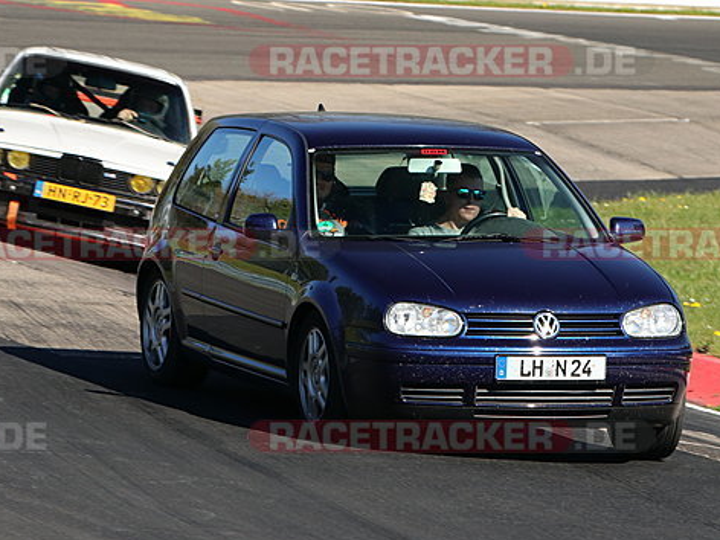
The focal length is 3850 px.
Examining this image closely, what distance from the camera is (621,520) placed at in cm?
1581

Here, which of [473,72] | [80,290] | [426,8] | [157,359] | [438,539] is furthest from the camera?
[426,8]

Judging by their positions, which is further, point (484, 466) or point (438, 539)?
point (484, 466)

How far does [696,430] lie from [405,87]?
110ft

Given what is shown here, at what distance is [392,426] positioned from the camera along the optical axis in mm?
18326

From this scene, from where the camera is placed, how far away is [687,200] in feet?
132

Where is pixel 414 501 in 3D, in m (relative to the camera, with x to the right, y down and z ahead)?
(0.23, 0.96, 16.04)

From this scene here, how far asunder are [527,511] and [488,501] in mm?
363

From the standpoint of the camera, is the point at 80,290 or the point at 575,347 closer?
the point at 575,347

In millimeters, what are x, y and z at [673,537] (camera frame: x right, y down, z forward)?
(1250, 1068, 15316)

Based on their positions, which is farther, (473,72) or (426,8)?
(426,8)

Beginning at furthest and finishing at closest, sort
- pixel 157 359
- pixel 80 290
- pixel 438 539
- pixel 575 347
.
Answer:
pixel 80 290 → pixel 157 359 → pixel 575 347 → pixel 438 539

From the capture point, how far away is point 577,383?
17590 millimetres

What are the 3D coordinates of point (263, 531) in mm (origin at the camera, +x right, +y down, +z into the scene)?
(-371, 1003, 14758)

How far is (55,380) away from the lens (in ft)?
69.1

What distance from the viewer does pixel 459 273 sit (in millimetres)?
17947

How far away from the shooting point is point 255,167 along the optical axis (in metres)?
20.8

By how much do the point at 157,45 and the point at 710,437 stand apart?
35.3 metres

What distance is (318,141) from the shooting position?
65.5 feet

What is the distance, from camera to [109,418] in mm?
19202

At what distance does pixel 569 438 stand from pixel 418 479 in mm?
2989

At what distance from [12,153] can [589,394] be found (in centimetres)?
1426

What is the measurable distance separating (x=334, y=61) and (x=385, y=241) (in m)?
37.8
